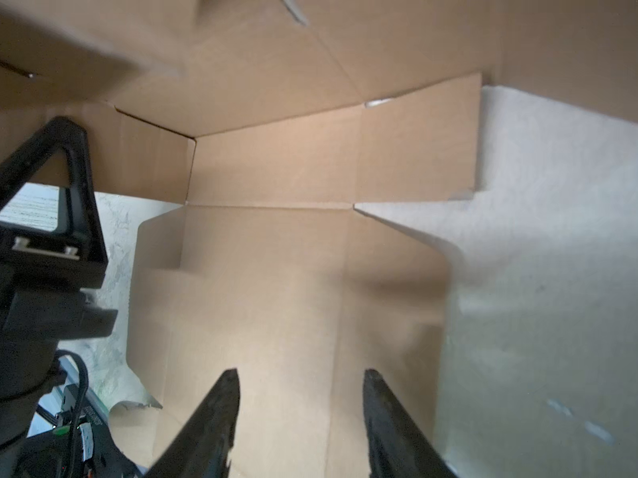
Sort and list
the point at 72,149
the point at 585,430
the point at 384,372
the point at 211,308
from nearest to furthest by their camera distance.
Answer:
1. the point at 585,430
2. the point at 384,372
3. the point at 72,149
4. the point at 211,308

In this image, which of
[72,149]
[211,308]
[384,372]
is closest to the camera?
[384,372]

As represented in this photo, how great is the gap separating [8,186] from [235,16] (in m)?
0.140

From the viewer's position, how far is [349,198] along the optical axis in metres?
0.142

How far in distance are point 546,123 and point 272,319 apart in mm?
152

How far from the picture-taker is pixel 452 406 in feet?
0.365

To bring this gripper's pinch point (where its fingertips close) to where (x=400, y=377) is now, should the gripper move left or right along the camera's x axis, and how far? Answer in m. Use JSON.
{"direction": "right", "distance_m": 0.042}

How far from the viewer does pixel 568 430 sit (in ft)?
0.309

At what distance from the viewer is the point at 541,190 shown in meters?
0.101

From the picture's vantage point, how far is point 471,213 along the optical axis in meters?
0.112

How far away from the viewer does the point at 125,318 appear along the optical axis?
280mm

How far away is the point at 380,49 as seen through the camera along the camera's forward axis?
0.315 feet

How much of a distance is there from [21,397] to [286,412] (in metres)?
0.139

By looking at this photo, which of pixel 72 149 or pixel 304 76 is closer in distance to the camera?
pixel 304 76

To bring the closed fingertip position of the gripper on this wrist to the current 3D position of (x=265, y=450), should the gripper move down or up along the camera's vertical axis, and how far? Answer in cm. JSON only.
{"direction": "down", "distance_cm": 6.8}

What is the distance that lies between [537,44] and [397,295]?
9.4 centimetres

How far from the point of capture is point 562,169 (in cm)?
9.9

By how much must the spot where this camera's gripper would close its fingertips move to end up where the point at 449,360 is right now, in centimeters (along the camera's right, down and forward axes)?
(5.9, -0.4, 1.8)

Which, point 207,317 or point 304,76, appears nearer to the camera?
point 304,76

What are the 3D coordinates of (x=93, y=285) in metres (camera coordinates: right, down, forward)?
(-0.130, 0.025, 0.145)

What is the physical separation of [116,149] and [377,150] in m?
0.167

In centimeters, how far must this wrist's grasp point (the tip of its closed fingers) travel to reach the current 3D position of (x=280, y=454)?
8.8

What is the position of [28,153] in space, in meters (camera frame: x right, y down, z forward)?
(-0.153, -0.042, 0.130)

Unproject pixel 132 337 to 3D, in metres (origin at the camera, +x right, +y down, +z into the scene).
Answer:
(-0.186, 0.091, 0.255)

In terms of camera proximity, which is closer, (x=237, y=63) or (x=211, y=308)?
(x=237, y=63)

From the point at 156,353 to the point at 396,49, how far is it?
270 mm

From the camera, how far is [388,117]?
13.1cm
